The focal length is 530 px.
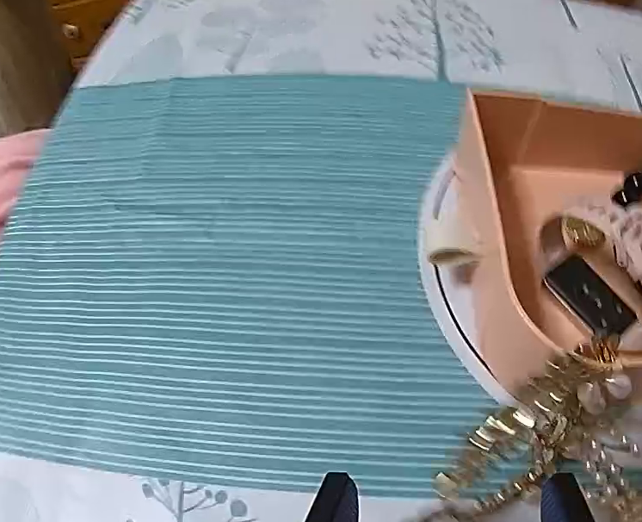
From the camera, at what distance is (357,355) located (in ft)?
0.68

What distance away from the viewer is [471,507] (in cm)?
17.1

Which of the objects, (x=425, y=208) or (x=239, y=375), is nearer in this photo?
(x=239, y=375)

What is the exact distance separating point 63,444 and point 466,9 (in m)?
0.36

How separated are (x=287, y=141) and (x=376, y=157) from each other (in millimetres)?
48

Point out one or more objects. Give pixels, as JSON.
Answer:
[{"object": "gold hair comb", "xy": [515, 450]}]

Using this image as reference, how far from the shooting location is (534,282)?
0.22m

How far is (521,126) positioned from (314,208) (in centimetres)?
10.3

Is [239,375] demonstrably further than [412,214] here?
No

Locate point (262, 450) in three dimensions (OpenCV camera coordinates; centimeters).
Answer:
(-2.4, 7.0, 19.1)

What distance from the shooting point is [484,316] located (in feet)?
0.65

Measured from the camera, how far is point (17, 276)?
0.25 meters

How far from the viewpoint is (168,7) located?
0.37 metres

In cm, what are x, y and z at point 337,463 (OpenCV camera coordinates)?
(0.5, 7.4, 18.6)

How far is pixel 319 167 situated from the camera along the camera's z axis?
0.26 m

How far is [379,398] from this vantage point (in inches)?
7.78

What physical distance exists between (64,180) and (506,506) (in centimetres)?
27.9

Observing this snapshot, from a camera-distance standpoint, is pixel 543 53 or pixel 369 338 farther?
pixel 543 53
